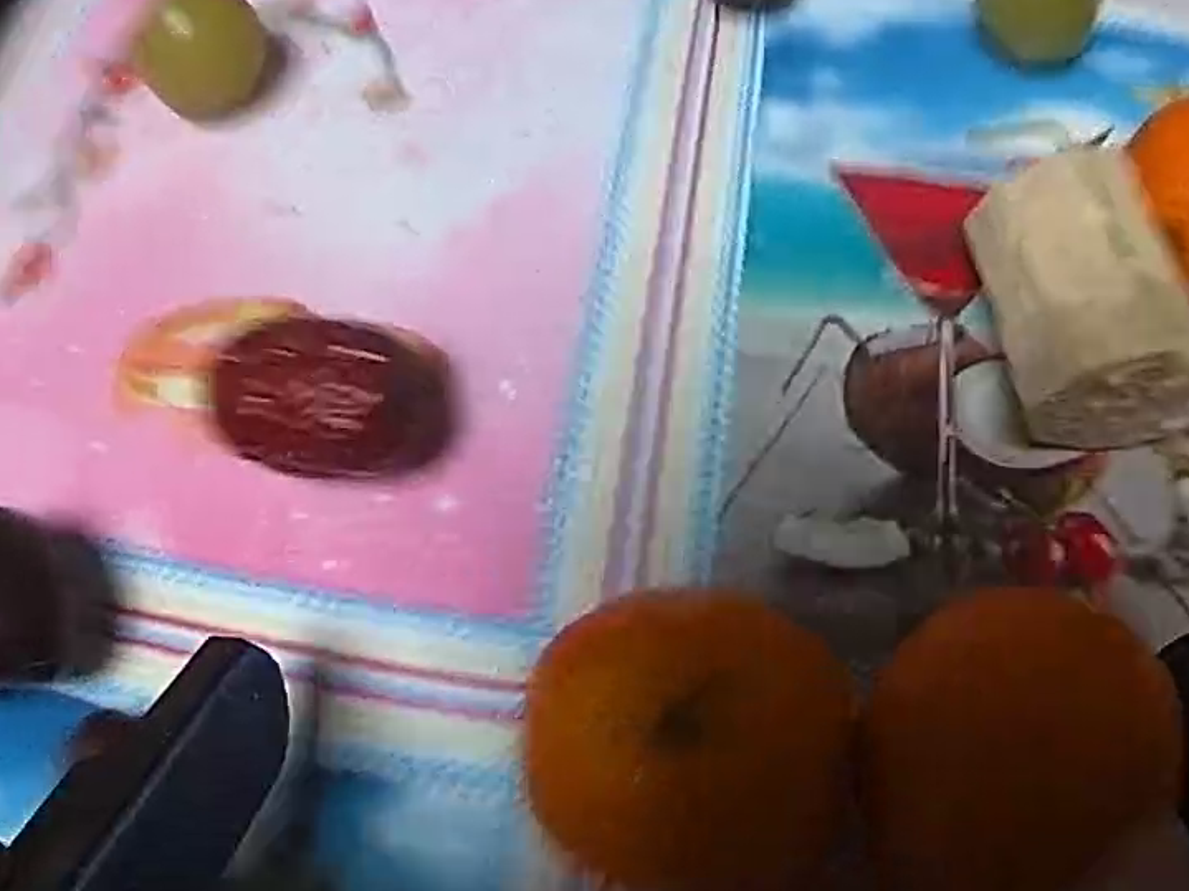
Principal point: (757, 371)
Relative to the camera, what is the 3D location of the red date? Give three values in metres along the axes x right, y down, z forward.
-0.048, 0.006, 0.123

